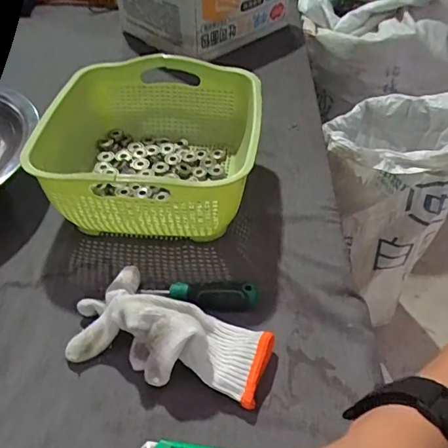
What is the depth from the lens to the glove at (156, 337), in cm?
42.2
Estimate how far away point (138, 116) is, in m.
0.50
